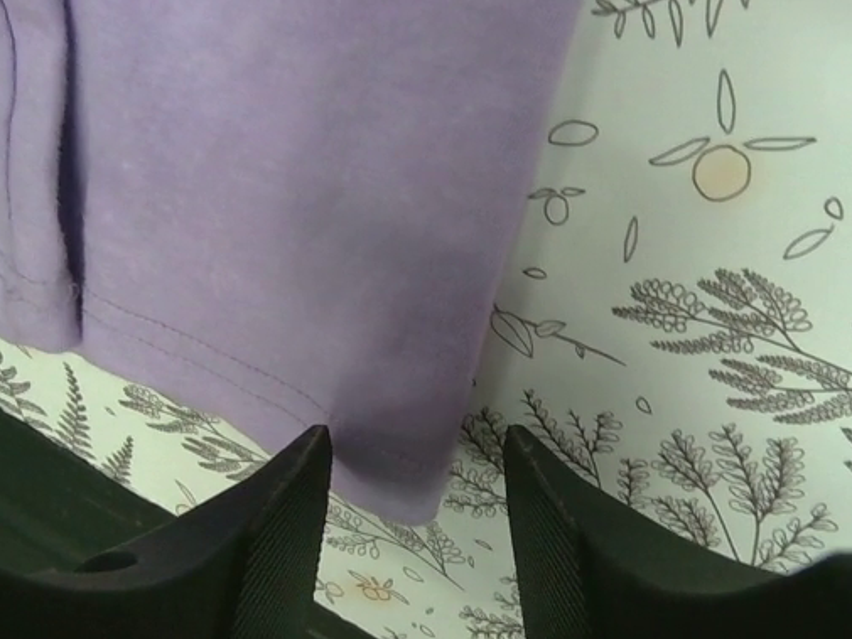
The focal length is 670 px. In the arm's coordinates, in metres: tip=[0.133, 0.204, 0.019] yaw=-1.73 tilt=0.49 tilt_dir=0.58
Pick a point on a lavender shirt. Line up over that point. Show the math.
Lavender shirt: at (292, 127)
Going straight down, the gripper lands at: (418, 436)
Error right in the picture ≈ -0.025 m
Error up in the picture ≈ 0.066 m
Picture right, in the arm's axes = (cos(yaw), sin(yaw)) = (cos(-1.73), sin(-1.73)) = (-0.159, -0.987)
Picture up, in the arm's axes = (-sin(yaw), cos(yaw)) = (0.987, -0.159)
Move = error right * picture right + error up * picture up = -0.025 * (-0.159, -0.987) + 0.066 * (0.987, -0.159) = (0.069, 0.014) m
Goal = tip + move = (0.133, 0.204) + (0.069, 0.014) = (0.202, 0.218) m
Length of the move = sqrt(0.069^2 + 0.014^2) = 0.070 m
Lined up before the move (within 0.02 m)? 0.070 >= 0.02, so no
